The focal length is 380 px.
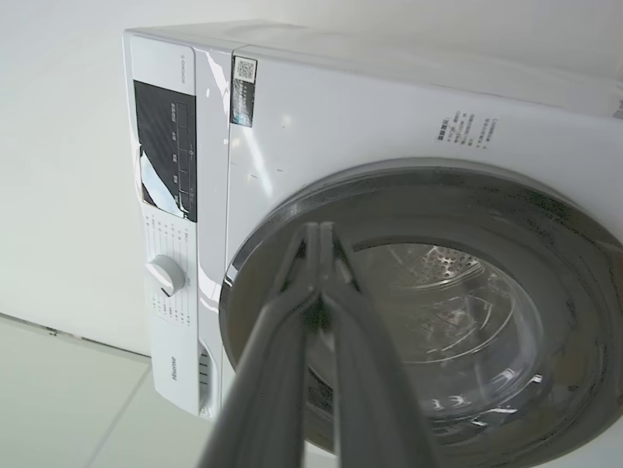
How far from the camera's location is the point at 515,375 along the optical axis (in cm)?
50.5

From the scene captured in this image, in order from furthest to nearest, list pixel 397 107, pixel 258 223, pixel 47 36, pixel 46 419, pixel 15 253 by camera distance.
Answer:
1. pixel 15 253
2. pixel 46 419
3. pixel 47 36
4. pixel 258 223
5. pixel 397 107

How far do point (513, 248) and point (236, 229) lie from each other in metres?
0.297

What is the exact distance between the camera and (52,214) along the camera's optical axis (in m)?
1.254

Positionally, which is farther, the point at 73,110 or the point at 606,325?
the point at 73,110

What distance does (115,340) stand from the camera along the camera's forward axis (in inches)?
59.12

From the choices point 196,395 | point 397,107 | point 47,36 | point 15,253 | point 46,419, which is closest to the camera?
point 397,107

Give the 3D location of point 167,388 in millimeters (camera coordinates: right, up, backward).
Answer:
(-242, -259, -654)

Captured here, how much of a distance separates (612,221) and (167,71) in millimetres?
462

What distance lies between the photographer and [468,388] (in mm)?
557

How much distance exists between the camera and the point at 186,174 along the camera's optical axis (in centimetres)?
43.3

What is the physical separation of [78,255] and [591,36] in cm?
157.6

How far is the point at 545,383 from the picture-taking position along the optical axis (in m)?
0.468

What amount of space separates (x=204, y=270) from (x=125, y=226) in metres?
0.850

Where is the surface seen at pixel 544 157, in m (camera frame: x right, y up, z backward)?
(0.213, 0.070, -0.344)

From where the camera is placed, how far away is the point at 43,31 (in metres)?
0.940

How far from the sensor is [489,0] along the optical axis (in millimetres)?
766

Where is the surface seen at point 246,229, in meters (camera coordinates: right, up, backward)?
(-0.076, 0.006, -0.450)

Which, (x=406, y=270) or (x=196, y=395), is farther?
(x=196, y=395)

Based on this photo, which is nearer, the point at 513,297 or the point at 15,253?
the point at 513,297

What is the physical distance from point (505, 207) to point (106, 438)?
1.336m

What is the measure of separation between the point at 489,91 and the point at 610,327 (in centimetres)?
27.3

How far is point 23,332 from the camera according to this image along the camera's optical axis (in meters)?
1.473
